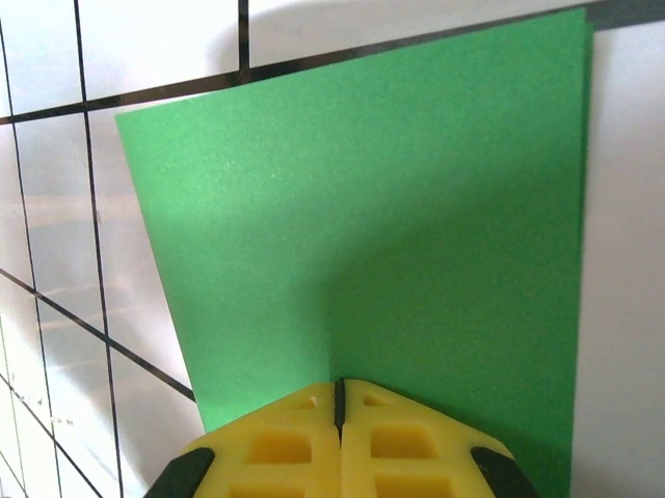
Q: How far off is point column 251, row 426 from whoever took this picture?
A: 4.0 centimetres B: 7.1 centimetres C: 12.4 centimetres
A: B
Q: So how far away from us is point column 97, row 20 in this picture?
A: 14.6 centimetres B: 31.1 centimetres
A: A
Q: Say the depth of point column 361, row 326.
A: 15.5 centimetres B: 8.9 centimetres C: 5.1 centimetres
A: B
